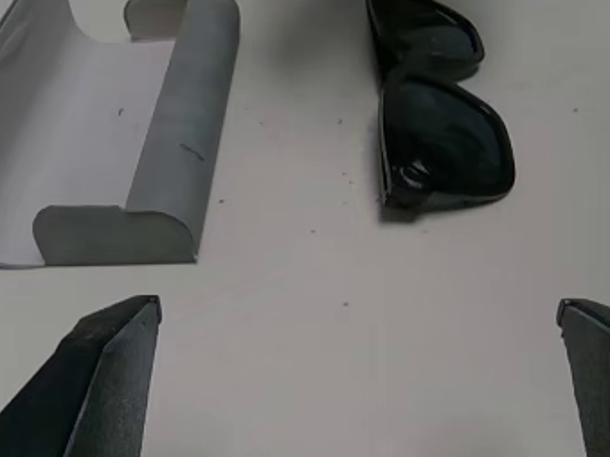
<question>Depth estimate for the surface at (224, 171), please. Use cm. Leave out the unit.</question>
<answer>27.4</answer>
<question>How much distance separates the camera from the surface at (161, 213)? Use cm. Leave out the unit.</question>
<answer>22.7</answer>
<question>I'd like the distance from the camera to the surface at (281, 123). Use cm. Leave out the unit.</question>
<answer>29.1</answer>
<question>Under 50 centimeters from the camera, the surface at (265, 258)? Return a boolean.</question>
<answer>True</answer>
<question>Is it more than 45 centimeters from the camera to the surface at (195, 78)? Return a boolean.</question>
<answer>False</answer>
